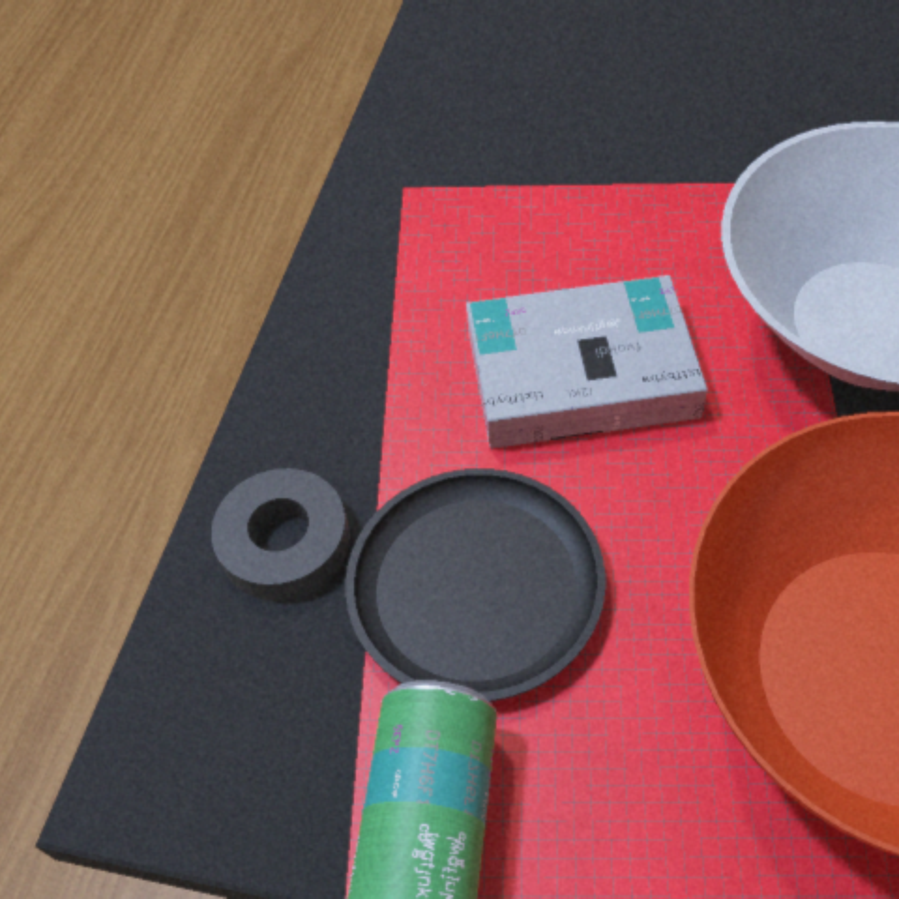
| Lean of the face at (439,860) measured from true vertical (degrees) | 64 deg |
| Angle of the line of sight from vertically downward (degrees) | 34 deg |
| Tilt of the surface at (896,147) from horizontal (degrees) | 58 deg |
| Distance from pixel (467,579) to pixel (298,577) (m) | 0.085m |
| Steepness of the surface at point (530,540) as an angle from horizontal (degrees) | 0 deg |
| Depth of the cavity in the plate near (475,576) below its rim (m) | 0.010m |
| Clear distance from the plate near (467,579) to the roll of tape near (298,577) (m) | 0.007m |
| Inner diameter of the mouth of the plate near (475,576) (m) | 0.123m |
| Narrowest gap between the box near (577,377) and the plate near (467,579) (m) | 0.021m |
